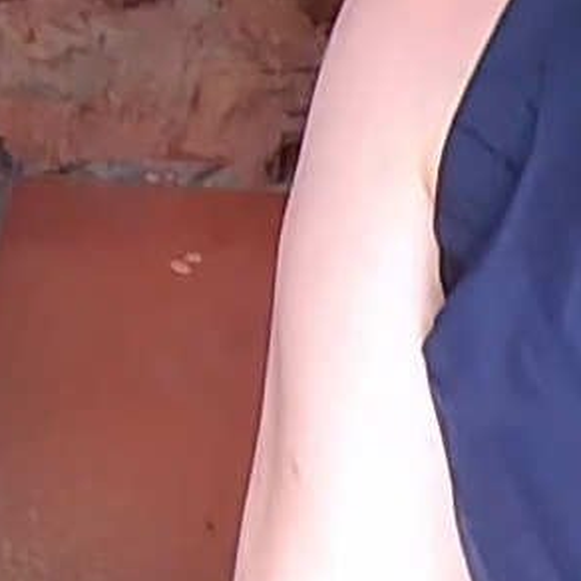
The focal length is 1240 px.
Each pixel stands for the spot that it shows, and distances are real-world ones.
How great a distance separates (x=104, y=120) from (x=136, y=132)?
0.02 m

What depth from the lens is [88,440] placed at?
0.69 metres

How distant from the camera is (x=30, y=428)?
2.260 feet

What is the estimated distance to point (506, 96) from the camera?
318 mm

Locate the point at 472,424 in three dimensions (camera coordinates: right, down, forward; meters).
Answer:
(0.047, 0.035, 0.323)

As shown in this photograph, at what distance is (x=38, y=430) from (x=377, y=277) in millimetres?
383

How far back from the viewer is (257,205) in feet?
2.54

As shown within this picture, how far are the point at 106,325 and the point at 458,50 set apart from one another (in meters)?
0.44

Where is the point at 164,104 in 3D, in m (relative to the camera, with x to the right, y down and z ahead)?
(-0.073, -0.106, 0.722)

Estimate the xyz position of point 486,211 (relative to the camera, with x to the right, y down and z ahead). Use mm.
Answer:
(50, -20, 323)

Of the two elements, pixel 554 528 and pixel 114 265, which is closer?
pixel 554 528

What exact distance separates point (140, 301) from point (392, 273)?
410 millimetres

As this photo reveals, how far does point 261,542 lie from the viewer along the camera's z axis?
1.344 feet

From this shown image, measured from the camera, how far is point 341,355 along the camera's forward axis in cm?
36.7

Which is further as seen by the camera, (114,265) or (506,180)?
(114,265)

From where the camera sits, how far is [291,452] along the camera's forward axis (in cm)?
38.6

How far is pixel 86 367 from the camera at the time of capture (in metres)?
0.72

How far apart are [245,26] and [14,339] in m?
0.23

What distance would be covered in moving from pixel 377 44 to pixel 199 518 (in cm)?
36.4

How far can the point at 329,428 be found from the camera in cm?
37.4
